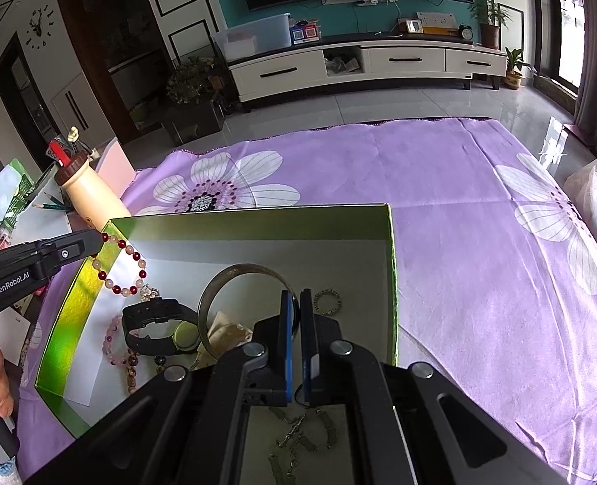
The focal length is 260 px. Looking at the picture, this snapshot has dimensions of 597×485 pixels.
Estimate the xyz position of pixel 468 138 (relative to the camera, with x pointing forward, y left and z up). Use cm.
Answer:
(30.6, -25.6, 15.3)

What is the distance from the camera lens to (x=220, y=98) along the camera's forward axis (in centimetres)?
151.2

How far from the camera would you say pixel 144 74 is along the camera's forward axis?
2.356 meters

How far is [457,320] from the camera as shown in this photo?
16.8cm

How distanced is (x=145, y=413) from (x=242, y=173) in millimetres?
337

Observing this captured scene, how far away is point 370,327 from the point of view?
7.09 inches

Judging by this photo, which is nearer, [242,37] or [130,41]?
[242,37]

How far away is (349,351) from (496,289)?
179 millimetres

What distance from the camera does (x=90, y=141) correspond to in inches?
75.97

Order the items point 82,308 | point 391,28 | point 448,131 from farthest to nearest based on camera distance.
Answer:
point 391,28 > point 448,131 > point 82,308

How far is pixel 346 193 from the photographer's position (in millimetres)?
281

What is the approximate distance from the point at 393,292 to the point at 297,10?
77.79 inches

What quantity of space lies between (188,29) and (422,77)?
171.1 centimetres

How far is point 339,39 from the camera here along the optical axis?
50.22 inches

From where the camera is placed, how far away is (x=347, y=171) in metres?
0.305

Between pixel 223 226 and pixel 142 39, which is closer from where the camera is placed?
pixel 223 226

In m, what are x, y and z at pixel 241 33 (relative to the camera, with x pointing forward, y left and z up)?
(1.176, 0.351, 1.270)
